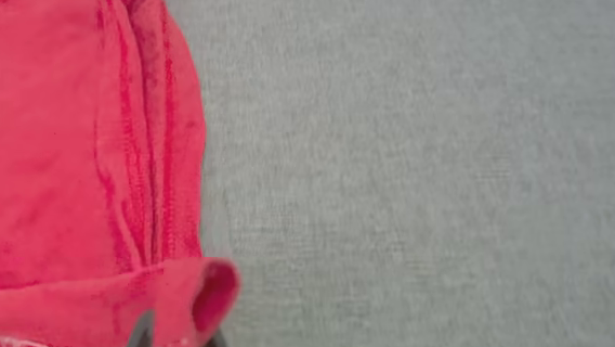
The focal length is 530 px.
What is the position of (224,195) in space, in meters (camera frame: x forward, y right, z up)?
(0.205, -0.031, -0.008)

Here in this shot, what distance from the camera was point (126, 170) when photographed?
0.193 m

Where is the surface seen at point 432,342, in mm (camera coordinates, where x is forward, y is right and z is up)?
(183, 39, -54)

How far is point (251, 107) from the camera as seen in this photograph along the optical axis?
235 mm

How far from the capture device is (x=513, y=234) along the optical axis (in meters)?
0.212

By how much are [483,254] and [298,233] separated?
0.207 feet

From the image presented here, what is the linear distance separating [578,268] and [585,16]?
0.466 feet

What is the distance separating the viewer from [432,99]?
0.248m

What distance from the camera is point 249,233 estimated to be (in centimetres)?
19.8

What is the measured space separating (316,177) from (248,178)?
1.02 inches

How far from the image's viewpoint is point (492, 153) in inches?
9.18

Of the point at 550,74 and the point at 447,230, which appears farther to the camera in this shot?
the point at 550,74

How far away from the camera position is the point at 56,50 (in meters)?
0.236

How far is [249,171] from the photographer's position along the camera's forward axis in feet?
0.702

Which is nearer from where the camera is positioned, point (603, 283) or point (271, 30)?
point (603, 283)

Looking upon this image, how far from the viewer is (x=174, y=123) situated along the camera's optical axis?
0.707 ft

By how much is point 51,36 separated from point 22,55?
17 millimetres

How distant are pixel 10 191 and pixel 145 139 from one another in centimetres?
5.7

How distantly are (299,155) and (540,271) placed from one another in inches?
3.62

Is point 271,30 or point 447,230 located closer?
point 447,230

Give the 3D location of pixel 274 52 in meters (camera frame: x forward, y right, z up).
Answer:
(0.258, -0.016, 0.055)
